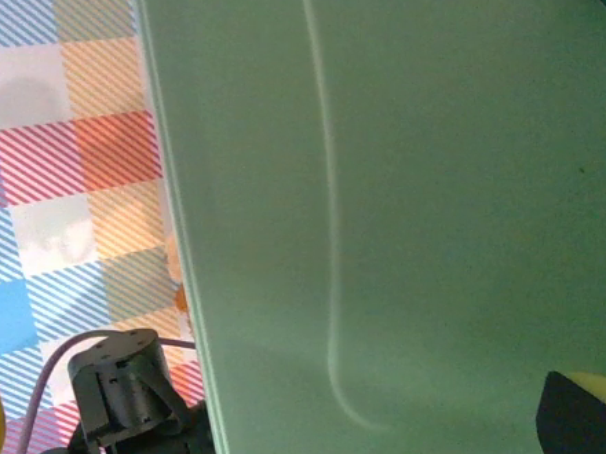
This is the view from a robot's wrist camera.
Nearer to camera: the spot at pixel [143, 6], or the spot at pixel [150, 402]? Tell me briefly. That's the spot at pixel [143, 6].
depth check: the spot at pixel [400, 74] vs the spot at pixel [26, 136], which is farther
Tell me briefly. The more distant is the spot at pixel [26, 136].
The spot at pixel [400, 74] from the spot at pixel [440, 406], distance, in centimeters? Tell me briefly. Looks like 12 cm.
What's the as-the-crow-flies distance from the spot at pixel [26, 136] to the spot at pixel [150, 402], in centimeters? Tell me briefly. 37 cm
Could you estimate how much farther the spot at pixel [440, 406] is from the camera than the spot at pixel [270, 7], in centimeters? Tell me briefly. I'd say 4 cm.
